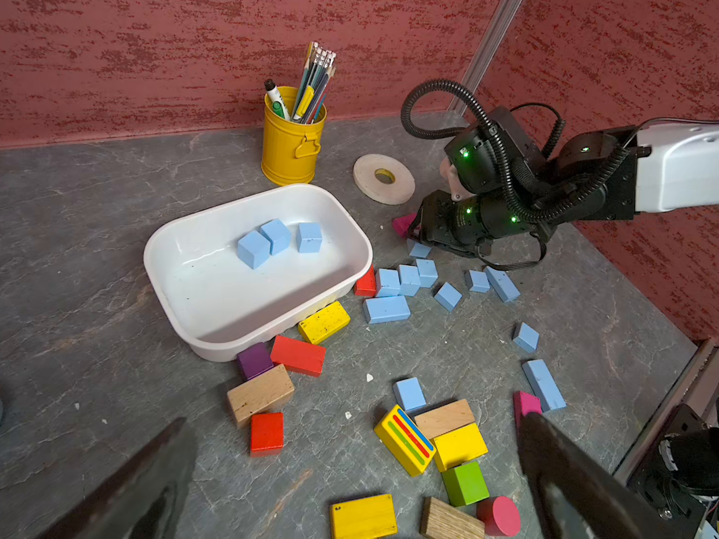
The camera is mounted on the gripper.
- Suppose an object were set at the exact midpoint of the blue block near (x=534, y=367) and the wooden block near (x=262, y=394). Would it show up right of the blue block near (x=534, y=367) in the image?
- No.
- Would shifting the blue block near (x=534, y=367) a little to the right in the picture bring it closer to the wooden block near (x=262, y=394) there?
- No.
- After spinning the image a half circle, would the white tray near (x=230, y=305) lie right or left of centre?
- Right.
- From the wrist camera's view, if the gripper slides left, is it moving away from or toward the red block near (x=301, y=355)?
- Toward.
